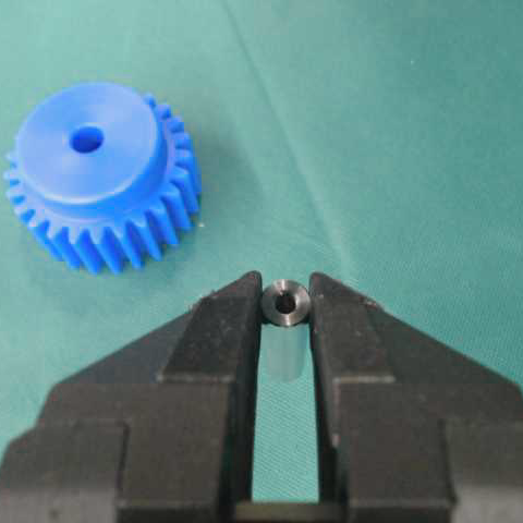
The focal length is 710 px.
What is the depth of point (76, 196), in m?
0.274
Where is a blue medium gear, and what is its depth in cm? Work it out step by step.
Location: (104, 179)
Opposite edges: (43, 102), (163, 243)
Span in pixels = √((163 - 43)² + (243 - 102)²) = 185 px
Actual span ≈ 7.6 cm
Distance from the camera = focal length · actual span / span in pixels = 710 · 7.6 / 185 = 29.2 cm
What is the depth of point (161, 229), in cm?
30.0
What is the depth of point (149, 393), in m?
0.092
